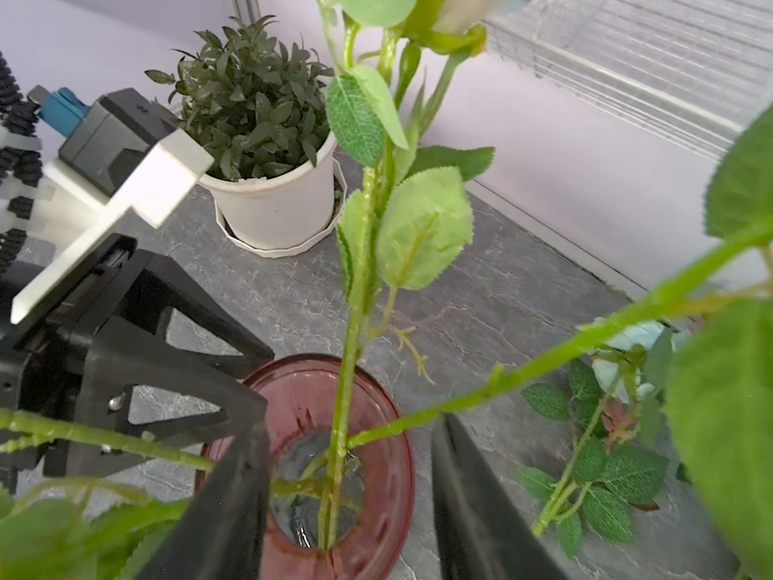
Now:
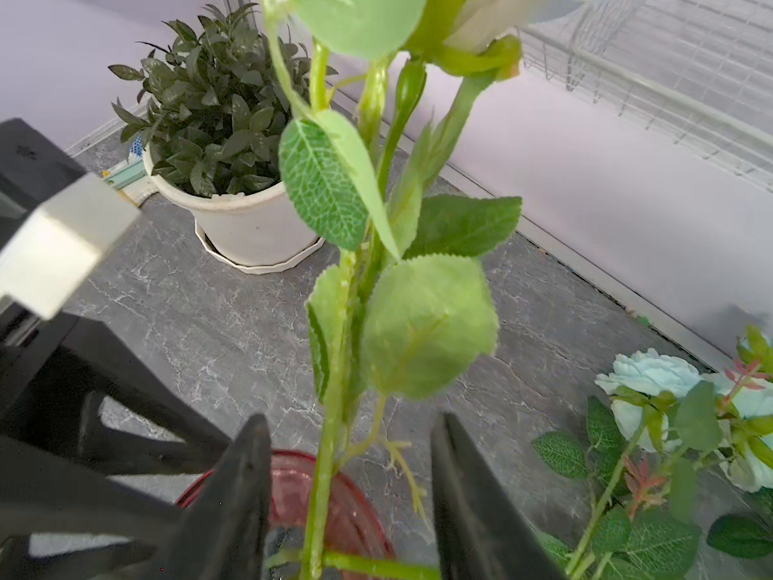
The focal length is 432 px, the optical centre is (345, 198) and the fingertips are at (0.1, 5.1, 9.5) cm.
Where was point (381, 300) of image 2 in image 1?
[392, 211]
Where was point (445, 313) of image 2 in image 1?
[436, 211]
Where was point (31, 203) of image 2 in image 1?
[153, 140]
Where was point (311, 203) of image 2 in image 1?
[346, 133]
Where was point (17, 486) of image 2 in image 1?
[133, 348]
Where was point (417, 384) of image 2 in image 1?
[419, 278]
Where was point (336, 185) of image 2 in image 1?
[362, 120]
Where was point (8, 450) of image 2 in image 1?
[123, 326]
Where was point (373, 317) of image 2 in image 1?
[386, 225]
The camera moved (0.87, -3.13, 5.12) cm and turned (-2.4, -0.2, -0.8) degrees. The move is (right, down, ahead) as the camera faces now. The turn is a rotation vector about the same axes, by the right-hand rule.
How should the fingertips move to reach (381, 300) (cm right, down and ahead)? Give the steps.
Match in image 1: (392, 211)
Lens distortion: small
With the camera's turn undone = (392, 211) rotated by (2.4, 0.2, 0.8) degrees = (393, 194)
Disparity in y = 194 - 300 = -106 px
Pixels from centre = 194 - 198 = -4 px
Depth = (focal length * move down - pixels from centre * move ahead) / disparity = (432 * (-3.13) - (-4) * 5.12) / (-106) = (-1352.16 - (-20.48)) / (-106) = -1331.68 / (-106) = 12.6 cm
Right of the camera ~ 1.1 cm
Down from the camera ~ 2.7 cm
Offset = (right, down, depth) - fingertips = (1.1, 2.7, 12.6) - (0.1, 5.1, 9.5) = (1.0, -2.4, 3.1) cm
Between the fingers? no
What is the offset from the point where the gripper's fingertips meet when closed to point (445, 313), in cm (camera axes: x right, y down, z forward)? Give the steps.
Match in image 1: (436, 211)
Lens distortion: small
With the camera's turn undone = (436, 211) rotated by (2.4, 0.2, 0.8) degrees = (437, 194)
Disparity in y = 194 - 313 = -119 px
Pixels from centre = 194 - 198 = -4 px
Depth = (focal length * move down - pixels from centre * move ahead) / disparity = (432 * (-3.13) - (-4) * 5.12) / (-119) = (-1352.16 - (-20.48)) / (-119) = -1331.68 / (-119) = 11.2 cm
Right of the camera ~ 2.6 cm
Down from the camera ~ 2.8 cm
Offset = (right, down, depth) - fingertips = (2.6, 2.8, 11.2) - (0.1, 5.1, 9.5) = (2.5, -2.3, 1.7) cm
Between the fingers? no
